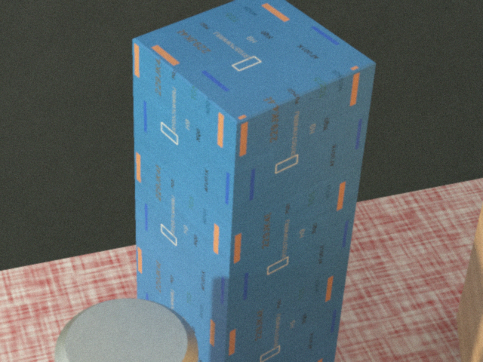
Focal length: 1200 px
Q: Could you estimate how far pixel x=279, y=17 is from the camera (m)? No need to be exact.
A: 0.50m.
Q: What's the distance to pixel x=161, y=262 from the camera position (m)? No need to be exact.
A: 0.54m.
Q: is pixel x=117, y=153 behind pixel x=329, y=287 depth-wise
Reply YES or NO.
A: YES.
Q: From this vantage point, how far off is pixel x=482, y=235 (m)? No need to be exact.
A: 0.59m.
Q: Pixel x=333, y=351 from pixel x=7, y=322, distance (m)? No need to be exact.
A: 0.17m.
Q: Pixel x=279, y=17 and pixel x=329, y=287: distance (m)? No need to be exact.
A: 0.13m.
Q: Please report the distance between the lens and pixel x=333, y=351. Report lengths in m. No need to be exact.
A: 0.59m.
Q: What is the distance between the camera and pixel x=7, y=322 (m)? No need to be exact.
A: 0.63m.
